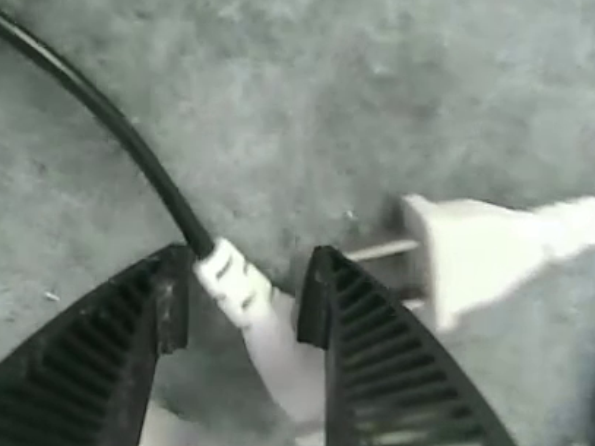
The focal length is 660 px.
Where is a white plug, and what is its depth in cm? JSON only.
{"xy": [291, 367], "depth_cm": 12.8}
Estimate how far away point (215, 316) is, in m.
0.128
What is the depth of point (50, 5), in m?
0.104
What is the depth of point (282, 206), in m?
0.123
